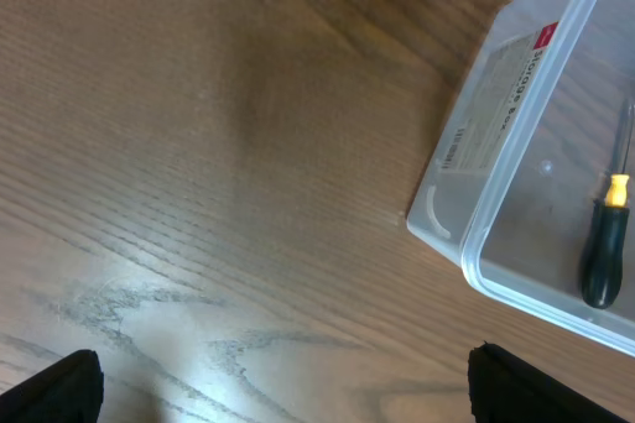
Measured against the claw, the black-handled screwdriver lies right.
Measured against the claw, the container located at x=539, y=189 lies right.
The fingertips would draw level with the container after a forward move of 20.3 cm.
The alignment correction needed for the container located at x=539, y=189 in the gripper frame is 17.5 cm right and 3.4 cm down.
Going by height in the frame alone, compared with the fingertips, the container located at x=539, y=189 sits higher.
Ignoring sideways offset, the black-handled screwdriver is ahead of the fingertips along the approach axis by 18.1 cm.
